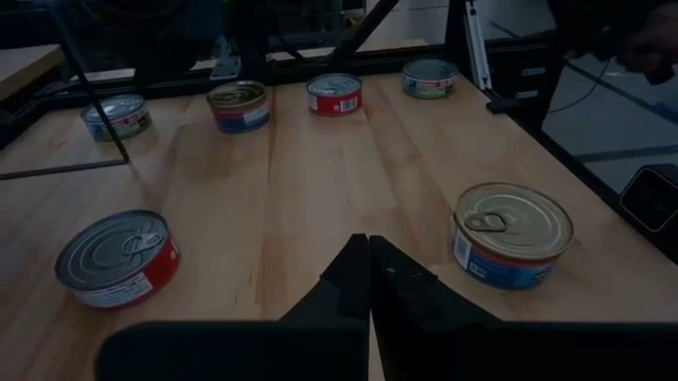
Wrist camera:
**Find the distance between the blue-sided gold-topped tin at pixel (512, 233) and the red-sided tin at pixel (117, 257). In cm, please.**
31.2 cm.

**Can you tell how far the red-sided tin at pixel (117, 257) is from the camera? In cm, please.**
27.6 cm.

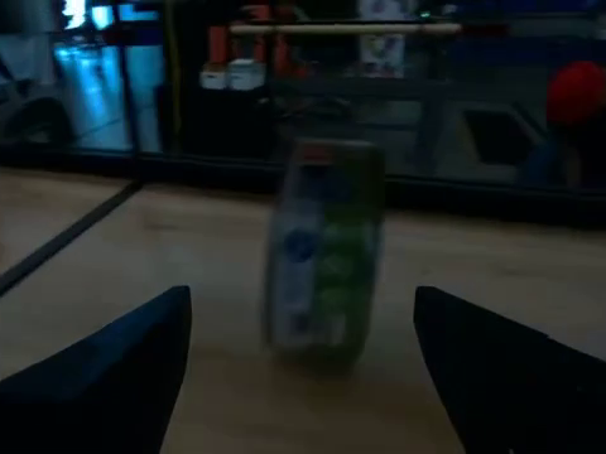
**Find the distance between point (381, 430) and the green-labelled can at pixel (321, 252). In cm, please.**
6.8 cm.

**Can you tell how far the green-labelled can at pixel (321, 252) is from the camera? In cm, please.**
12.3 cm.

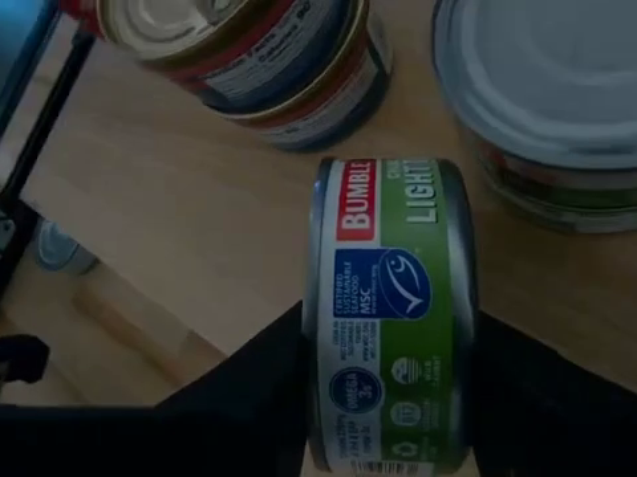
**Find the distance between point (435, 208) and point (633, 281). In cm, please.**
9.4 cm.

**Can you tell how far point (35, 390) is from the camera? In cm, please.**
49.0 cm.

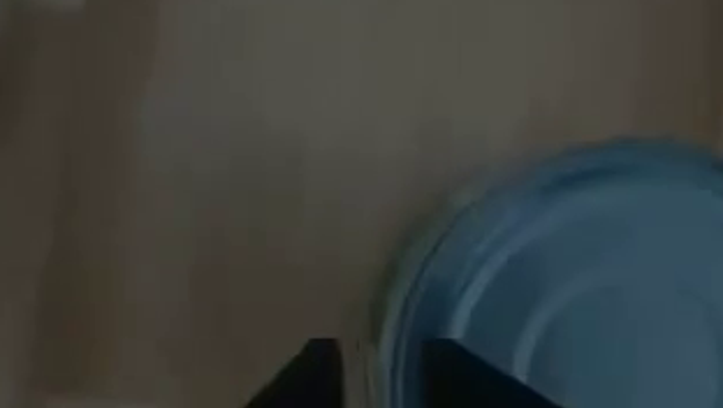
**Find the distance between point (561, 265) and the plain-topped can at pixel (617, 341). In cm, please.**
1.6 cm.

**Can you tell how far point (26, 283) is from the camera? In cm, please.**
14.7 cm.

